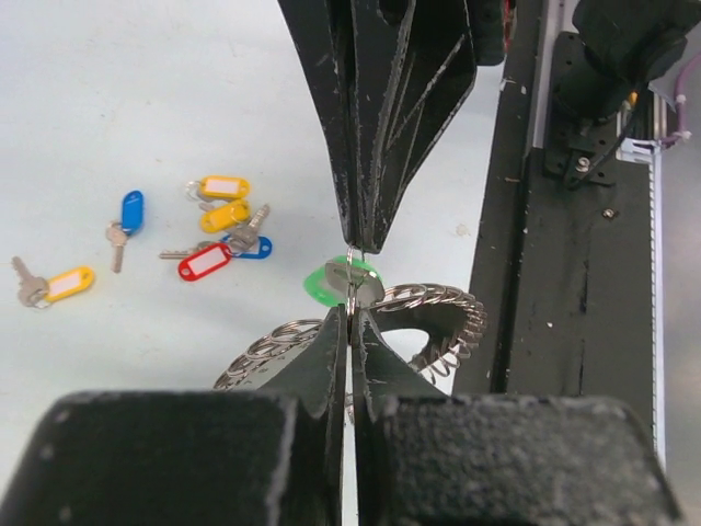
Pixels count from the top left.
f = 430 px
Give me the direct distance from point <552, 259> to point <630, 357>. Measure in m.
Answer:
0.104 m
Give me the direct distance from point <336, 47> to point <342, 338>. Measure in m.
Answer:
0.085 m
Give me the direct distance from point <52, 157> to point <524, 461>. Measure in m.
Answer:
0.522 m
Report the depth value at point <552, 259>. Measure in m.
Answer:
0.394 m
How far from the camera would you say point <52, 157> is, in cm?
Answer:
42.7 cm
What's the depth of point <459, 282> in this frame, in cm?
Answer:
38.9 cm
